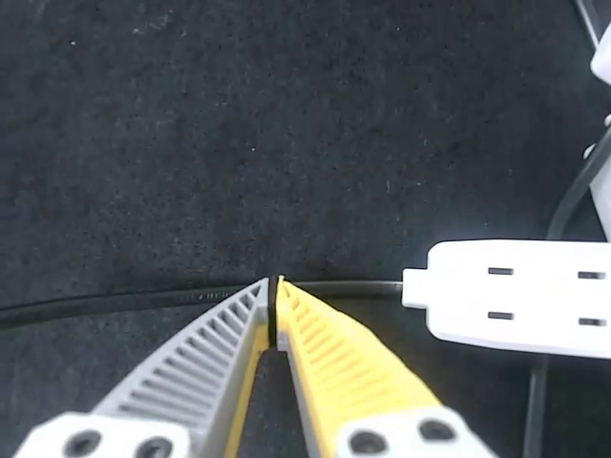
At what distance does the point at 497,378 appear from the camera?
134mm

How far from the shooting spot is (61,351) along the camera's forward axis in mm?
140

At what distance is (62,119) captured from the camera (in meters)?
0.15

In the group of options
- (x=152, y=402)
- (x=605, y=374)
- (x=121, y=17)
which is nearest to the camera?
(x=152, y=402)

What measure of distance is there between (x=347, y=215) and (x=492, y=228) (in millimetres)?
46

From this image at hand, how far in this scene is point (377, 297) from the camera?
138mm

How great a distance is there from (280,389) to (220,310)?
0.04 m

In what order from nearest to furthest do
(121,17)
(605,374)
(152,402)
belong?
1. (152,402)
2. (605,374)
3. (121,17)

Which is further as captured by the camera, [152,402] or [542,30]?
[542,30]

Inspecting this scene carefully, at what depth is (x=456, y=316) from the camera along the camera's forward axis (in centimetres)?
11.8

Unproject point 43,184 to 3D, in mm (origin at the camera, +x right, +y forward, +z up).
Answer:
(-85, 148, 14)

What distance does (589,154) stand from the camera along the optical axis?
0.13 metres

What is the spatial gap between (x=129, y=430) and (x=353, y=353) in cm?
4.7

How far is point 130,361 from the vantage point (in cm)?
13.9

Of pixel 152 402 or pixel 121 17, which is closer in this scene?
pixel 152 402

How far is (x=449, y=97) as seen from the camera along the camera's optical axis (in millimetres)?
146

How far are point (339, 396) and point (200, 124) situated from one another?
0.10m

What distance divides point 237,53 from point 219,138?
0.101 ft

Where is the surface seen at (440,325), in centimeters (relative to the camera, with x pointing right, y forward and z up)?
(4.0, 12.0, -2.8)

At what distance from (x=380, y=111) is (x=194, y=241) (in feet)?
0.25

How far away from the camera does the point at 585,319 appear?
0.11 meters

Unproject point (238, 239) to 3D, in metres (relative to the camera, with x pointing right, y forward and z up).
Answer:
(-0.019, 0.143, -0.005)

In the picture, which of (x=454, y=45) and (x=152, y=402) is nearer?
(x=152, y=402)
